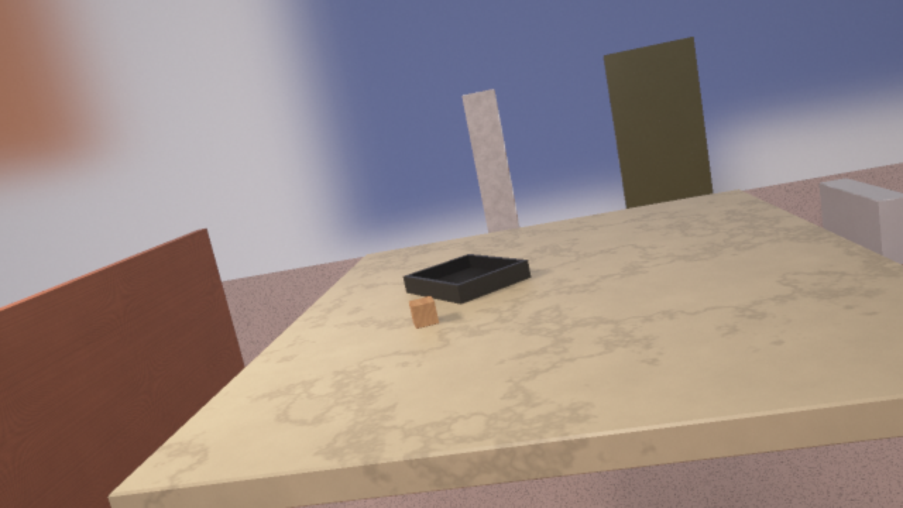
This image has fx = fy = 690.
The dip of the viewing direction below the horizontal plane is 11 deg.
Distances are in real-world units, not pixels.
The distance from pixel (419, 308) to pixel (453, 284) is 8.5 cm.
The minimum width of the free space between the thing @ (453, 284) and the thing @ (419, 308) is 4.7 cm.
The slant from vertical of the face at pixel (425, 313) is 0 deg.
